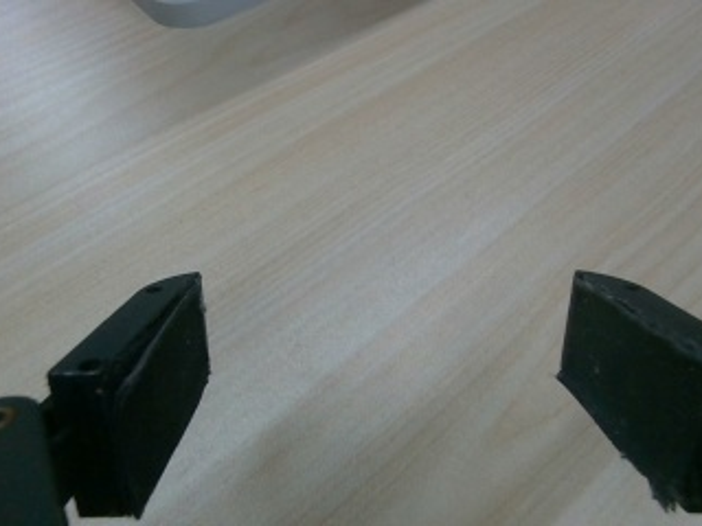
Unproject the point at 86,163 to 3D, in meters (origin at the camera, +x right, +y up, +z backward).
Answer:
(-0.099, 0.037, -0.177)

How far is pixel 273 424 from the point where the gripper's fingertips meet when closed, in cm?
4.8

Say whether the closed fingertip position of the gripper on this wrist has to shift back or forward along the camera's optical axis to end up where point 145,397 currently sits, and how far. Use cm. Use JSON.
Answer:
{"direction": "back", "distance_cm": 4.2}

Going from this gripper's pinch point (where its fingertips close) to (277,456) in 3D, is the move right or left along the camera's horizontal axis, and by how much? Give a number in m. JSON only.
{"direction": "left", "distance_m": 0.028}

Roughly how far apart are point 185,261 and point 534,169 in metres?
0.13

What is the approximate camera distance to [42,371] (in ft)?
0.43

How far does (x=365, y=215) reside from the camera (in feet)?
0.54

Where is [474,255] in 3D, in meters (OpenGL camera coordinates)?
(0.041, 0.002, -0.157)

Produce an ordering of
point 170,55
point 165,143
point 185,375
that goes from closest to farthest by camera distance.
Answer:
1. point 185,375
2. point 165,143
3. point 170,55

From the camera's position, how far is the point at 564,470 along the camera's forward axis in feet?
0.40

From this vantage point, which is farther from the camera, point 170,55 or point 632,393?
point 170,55

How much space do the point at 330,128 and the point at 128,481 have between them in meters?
0.15

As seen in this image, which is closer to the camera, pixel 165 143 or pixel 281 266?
pixel 281 266

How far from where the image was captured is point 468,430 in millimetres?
126

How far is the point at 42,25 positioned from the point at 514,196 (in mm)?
234

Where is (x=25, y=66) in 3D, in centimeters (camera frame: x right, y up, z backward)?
(-14.4, 8.7, -20.9)

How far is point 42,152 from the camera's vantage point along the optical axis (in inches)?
7.08

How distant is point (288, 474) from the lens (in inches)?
4.71

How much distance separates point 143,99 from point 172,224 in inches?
2.76

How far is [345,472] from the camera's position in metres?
0.12

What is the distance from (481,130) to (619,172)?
54 mm

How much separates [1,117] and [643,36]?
0.29m

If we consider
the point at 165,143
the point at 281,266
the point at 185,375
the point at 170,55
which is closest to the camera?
the point at 185,375

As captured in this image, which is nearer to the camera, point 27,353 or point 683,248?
point 27,353

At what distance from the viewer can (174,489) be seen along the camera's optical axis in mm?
117

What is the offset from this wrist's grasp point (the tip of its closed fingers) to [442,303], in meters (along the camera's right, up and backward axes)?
(0.019, -0.005, -0.033)

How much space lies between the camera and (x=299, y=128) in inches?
7.44
